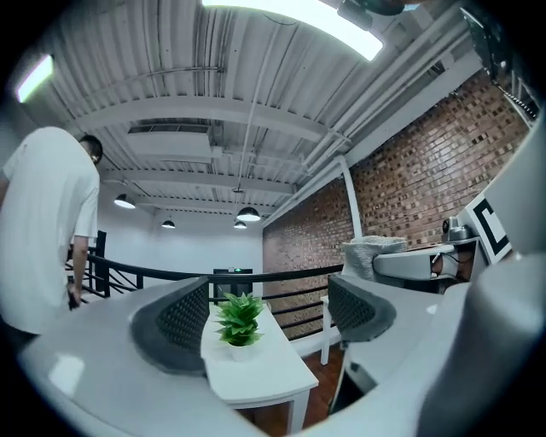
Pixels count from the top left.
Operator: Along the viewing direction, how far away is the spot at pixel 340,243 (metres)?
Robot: 1.92 m
